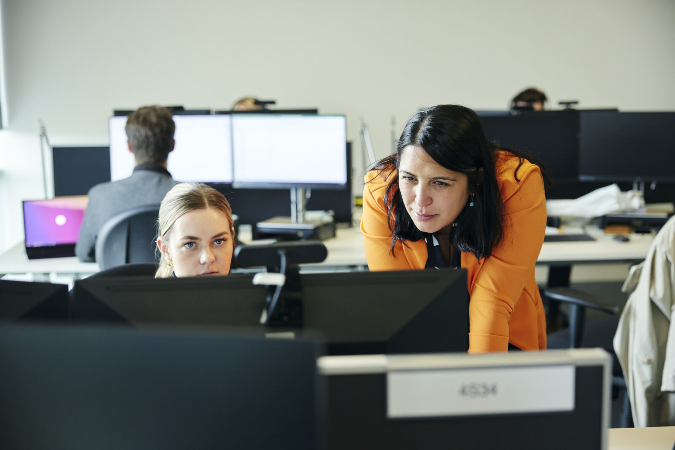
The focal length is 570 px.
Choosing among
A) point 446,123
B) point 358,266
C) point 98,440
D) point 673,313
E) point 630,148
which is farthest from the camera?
point 630,148

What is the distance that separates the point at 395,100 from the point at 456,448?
4.32 meters

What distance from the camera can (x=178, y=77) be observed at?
4547 mm

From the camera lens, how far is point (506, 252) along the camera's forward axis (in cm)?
120

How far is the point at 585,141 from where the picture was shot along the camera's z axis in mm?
2836

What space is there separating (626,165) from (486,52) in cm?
224

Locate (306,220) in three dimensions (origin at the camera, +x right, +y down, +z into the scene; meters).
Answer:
(-0.15, -0.02, 2.74)

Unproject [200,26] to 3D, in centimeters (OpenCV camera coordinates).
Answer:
(-109, -158, 451)

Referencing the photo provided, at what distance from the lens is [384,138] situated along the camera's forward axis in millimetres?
4738

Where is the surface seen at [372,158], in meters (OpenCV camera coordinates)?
(0.24, -0.46, 3.94)

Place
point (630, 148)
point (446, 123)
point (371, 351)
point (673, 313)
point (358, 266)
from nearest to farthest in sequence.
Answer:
point (371, 351) → point (446, 123) → point (673, 313) → point (358, 266) → point (630, 148)

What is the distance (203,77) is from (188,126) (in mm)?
2057

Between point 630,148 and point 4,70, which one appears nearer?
point 630,148

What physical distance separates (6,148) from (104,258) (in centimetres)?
330

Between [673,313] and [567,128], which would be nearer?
[673,313]

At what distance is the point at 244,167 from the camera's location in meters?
2.69

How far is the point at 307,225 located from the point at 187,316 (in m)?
1.91

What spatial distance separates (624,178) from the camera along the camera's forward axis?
2832mm

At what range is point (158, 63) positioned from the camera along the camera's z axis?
4.52m

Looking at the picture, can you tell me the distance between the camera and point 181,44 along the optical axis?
4.52 metres

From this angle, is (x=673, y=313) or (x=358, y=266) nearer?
(x=673, y=313)

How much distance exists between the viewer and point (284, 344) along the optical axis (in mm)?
467

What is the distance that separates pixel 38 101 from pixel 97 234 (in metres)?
2.93
